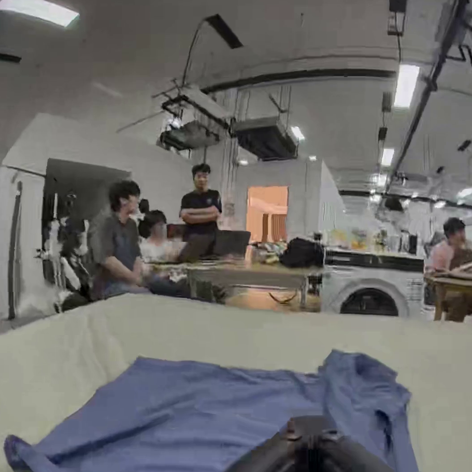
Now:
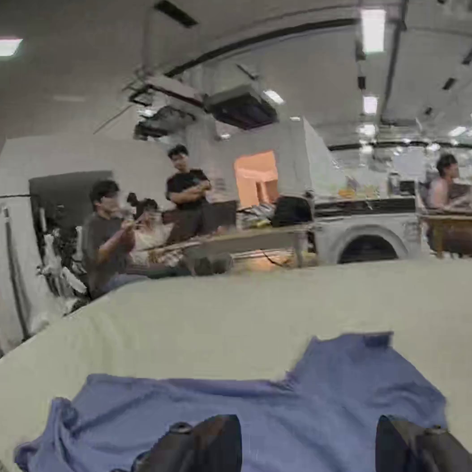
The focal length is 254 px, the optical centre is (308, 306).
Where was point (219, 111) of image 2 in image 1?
[244, 137]
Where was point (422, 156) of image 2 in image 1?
[427, 212]
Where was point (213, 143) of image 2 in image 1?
[231, 167]
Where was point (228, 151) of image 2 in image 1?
[243, 178]
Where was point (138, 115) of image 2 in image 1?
[166, 124]
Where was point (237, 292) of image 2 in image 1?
[244, 327]
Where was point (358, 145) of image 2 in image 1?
[368, 193]
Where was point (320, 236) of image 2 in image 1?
[327, 282]
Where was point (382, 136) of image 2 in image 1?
[393, 188]
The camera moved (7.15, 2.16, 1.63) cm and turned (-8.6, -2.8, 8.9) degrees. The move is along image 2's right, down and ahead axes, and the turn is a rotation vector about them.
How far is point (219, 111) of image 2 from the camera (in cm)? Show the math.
Same point in image 1: (244, 137)
Lens distortion: too large to triangulate
Estimated depth ~ 410.3 cm
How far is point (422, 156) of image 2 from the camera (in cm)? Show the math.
Same point in image 1: (427, 212)
Lens distortion: too large to triangulate
Estimated depth ~ 654.6 cm
